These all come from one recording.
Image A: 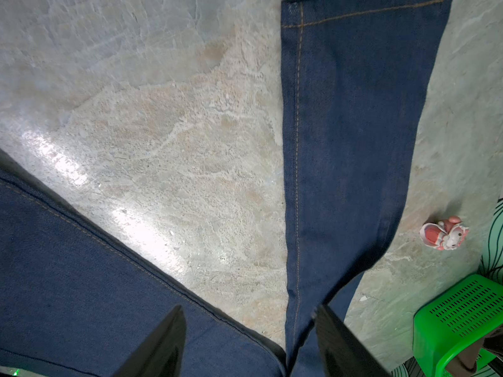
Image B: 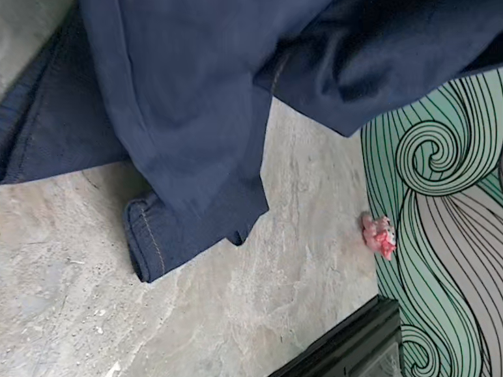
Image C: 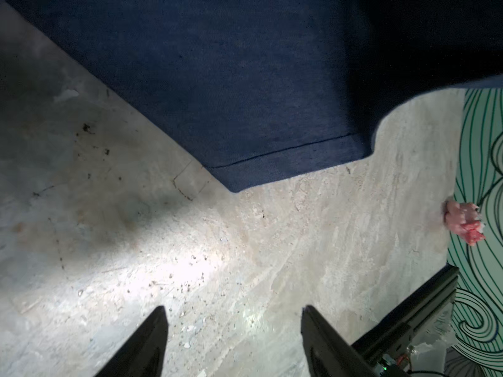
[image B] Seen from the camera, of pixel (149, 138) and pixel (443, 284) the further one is pixel (443, 284).
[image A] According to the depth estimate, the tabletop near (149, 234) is 201mm from the camera.
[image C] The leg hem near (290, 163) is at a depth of 185mm.
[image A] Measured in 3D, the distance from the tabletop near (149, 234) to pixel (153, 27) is 156mm.
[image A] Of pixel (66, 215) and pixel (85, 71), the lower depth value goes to pixel (85, 71).
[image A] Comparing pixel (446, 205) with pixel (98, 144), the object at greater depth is pixel (446, 205).
